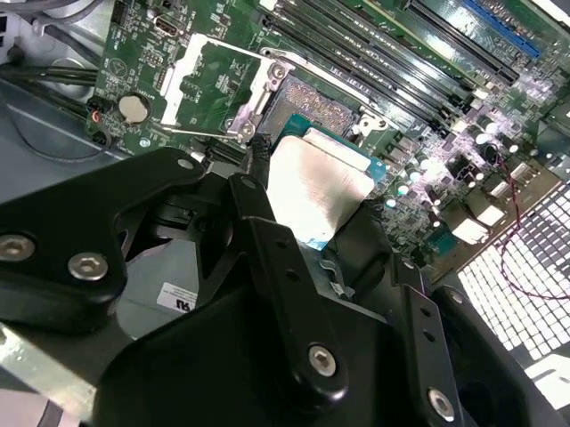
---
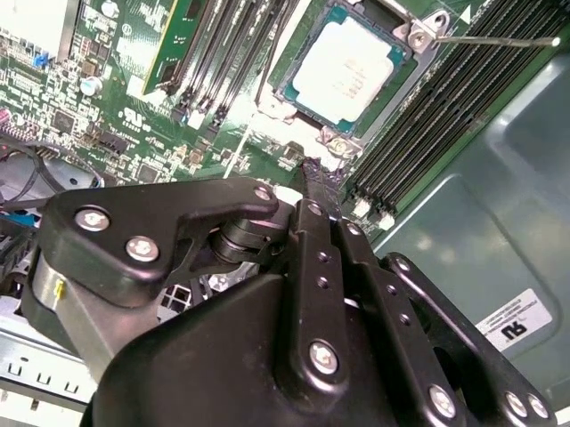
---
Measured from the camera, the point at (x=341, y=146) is 21.4 cm away.
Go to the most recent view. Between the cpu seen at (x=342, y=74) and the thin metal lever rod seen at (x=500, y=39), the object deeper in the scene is the cpu.
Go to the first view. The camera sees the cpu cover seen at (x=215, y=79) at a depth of 24.2 cm.
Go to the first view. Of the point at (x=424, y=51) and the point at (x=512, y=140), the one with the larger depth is the point at (x=512, y=140).
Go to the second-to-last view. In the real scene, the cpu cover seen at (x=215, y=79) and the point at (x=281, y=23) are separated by 5.8 cm, point to point.
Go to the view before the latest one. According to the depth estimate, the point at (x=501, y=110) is 24.6 cm from the camera.
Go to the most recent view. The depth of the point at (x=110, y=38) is 19.1 cm.
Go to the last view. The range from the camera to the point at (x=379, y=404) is 6.7 cm.
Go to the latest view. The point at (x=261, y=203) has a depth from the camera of 11.0 cm.
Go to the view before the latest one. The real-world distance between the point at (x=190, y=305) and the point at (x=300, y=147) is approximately 12.5 cm.
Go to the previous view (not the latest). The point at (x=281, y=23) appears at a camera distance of 21.7 cm.
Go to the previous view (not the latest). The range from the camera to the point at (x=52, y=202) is 6.9 cm.
